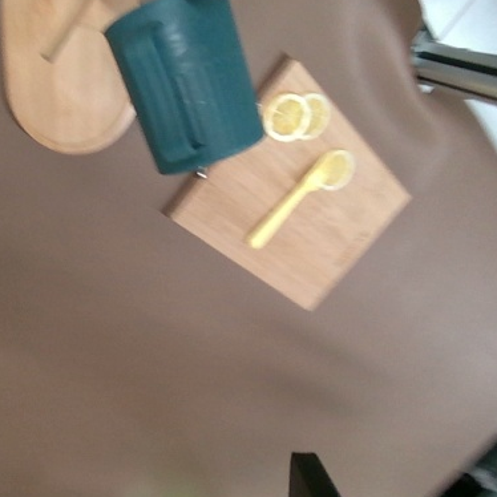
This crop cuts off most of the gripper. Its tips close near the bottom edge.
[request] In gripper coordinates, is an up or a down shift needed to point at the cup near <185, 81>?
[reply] up
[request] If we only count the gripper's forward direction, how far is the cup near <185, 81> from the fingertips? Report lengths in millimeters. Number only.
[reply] 145
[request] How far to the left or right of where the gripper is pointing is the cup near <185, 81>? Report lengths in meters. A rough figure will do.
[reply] right by 0.02
